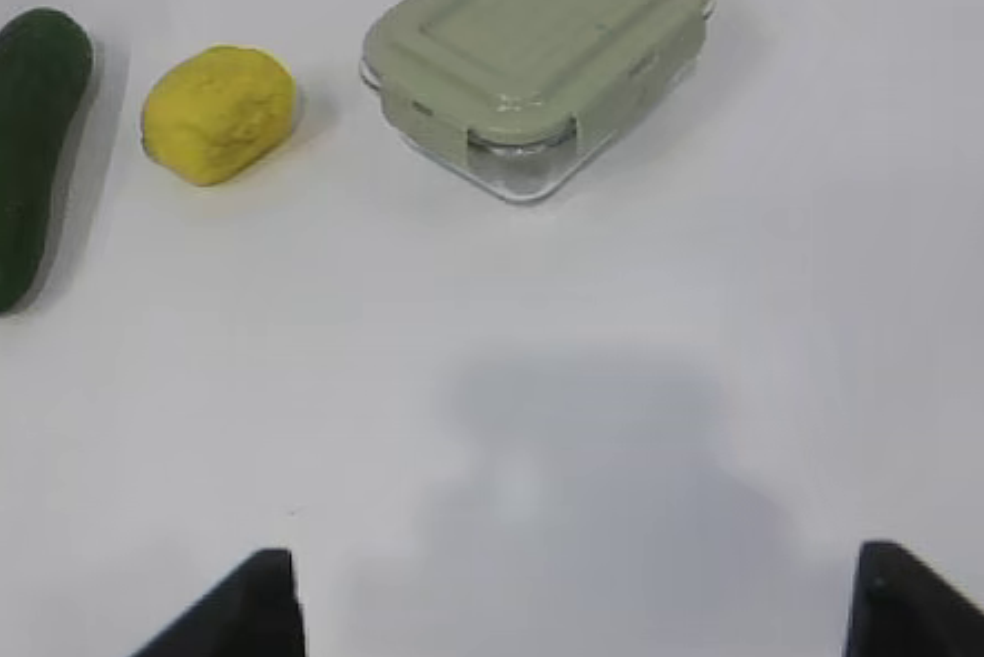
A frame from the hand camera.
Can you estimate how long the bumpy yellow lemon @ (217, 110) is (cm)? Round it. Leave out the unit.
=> 7
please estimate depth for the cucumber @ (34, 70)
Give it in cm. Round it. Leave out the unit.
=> 47
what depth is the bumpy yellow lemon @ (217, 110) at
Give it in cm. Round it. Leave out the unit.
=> 45
